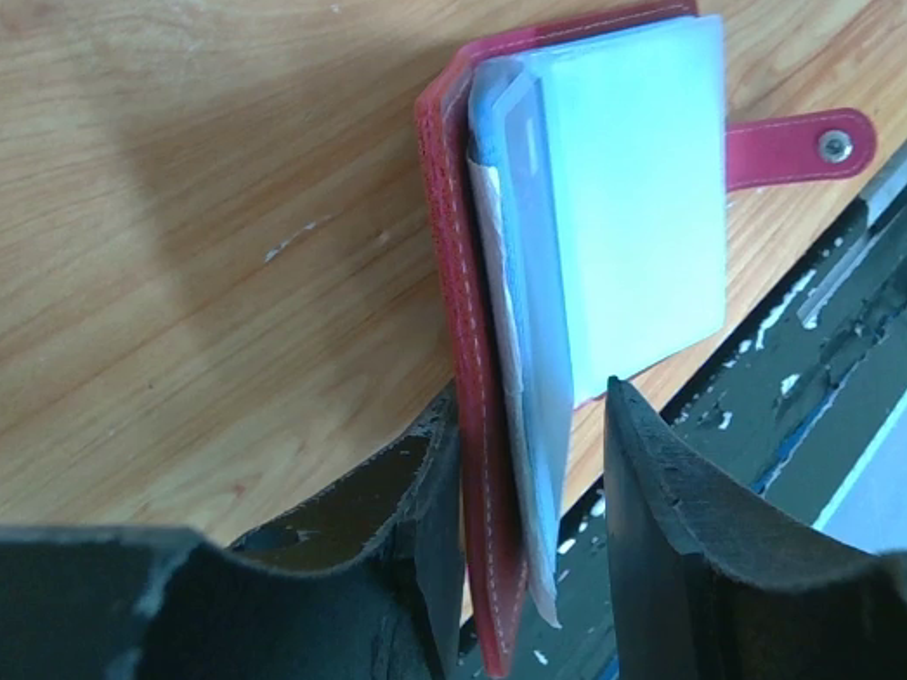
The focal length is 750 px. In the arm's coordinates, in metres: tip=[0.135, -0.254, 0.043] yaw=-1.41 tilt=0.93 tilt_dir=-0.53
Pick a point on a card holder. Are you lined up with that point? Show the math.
Card holder: pixel (819, 146)
Spot straight below the gripper: (432, 349)
Error right in the picture ≈ 0.116 m
Error up in the picture ≈ 0.048 m
Picture right, in the arm's axes = (cos(yaw), sin(yaw)) = (cos(-1.41), sin(-1.41)) = (0.160, -0.987)
Picture up, in the arm's axes = (-sin(yaw), cos(yaw)) = (0.987, 0.160)
Move = error right * picture right + error up * picture up = 0.116 * (0.160, -0.987) + 0.048 * (0.987, 0.160) = (0.066, -0.107) m
New position = tip + move = (0.135, -0.254) + (0.066, -0.107) = (0.201, -0.361) m
Length of the move = sqrt(0.066^2 + (-0.107)^2) = 0.126 m
Lined up (within 0.02 m)? 0.126 >= 0.02, so no
